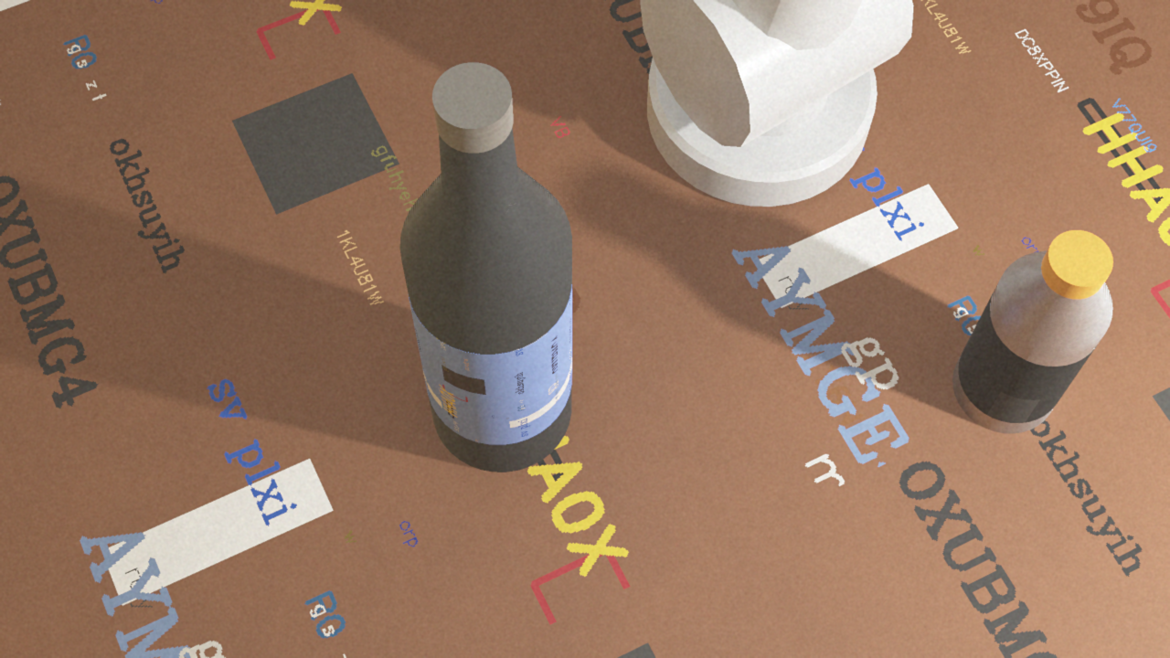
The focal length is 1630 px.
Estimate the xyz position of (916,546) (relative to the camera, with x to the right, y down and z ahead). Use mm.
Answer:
(174, 114, 852)

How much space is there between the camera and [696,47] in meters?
0.86

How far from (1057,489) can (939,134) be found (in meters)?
0.23

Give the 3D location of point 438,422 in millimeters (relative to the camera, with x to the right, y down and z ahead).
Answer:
(-77, 49, 851)

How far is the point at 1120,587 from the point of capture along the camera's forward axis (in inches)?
33.21

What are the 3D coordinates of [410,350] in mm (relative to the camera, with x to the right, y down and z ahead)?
(-96, 12, 899)

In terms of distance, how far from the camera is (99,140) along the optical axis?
3.137ft

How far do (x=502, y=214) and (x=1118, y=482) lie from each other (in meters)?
0.40

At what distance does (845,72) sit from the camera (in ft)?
2.84

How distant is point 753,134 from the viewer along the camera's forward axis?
2.837ft

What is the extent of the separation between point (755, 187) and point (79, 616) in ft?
1.41

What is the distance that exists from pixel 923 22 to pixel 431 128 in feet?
1.01

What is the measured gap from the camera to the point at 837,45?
84.8cm

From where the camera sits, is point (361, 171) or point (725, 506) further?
point (361, 171)

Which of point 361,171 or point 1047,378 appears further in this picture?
point 361,171

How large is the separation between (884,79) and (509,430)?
0.34 metres

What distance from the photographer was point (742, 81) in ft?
2.72

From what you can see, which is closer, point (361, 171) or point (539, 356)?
point (539, 356)

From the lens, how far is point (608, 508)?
86.0 centimetres

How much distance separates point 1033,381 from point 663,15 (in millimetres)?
272

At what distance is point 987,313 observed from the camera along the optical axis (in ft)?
2.68

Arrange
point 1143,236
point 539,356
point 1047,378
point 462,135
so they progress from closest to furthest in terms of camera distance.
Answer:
point 462,135, point 539,356, point 1047,378, point 1143,236

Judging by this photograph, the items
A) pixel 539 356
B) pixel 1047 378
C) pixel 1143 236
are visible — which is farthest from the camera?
pixel 1143 236
